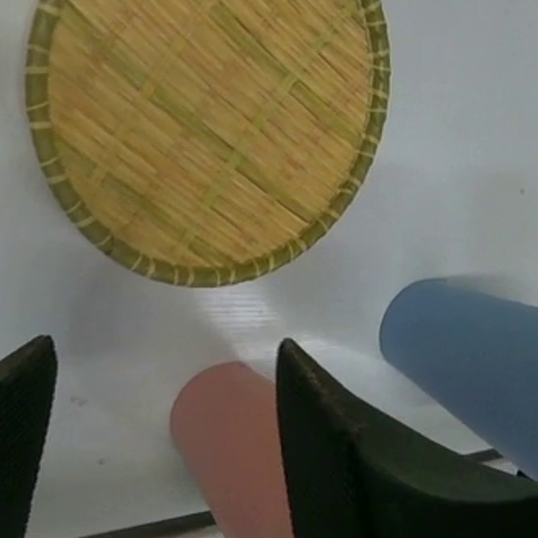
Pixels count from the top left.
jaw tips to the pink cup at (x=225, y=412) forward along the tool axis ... 6.2 centimetres
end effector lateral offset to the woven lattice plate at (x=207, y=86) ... right by 1.4 centimetres
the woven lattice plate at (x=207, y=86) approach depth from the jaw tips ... 16.8 centimetres
